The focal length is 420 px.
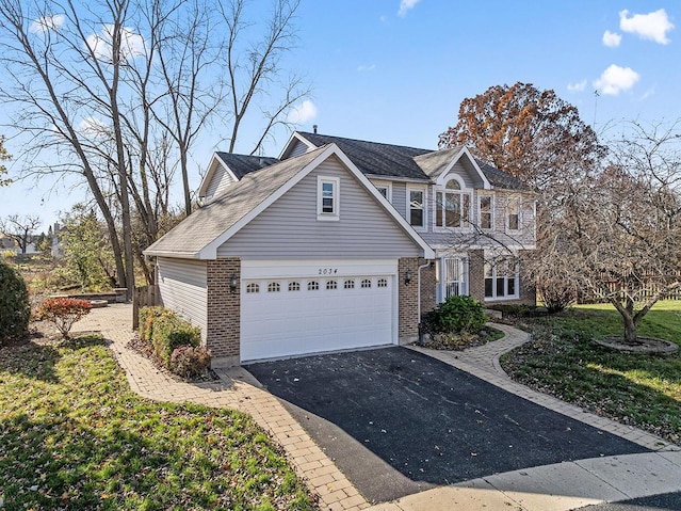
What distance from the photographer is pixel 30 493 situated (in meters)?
5.09

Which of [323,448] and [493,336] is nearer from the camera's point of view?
[323,448]

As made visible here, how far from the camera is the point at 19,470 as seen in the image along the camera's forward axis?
5.57 meters

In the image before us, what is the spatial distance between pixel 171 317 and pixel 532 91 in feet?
104

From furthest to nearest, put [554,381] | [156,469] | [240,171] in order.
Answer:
[240,171], [554,381], [156,469]

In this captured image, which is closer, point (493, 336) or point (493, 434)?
point (493, 434)

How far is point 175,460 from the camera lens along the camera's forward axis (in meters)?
5.79

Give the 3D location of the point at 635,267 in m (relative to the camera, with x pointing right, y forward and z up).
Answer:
(7.68, 11.00, -0.30)

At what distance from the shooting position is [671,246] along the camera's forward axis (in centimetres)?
1060

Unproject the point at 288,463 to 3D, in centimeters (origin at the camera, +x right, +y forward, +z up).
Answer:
(-73, 588, -289)

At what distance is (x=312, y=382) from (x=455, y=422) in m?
3.23

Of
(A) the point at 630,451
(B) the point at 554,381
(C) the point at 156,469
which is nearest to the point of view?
(C) the point at 156,469

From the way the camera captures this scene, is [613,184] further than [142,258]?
No

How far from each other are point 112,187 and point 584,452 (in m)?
28.3

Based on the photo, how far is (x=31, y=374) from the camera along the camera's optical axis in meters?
9.58

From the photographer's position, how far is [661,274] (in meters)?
10.4

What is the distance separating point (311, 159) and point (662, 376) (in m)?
10.0

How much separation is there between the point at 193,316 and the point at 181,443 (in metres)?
5.51

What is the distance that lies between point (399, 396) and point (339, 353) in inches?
130

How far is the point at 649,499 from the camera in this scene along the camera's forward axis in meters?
5.25

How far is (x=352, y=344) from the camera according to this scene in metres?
12.3

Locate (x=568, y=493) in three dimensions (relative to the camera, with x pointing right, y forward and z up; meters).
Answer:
(2.88, 5.34, -3.00)

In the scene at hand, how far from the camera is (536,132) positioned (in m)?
31.7
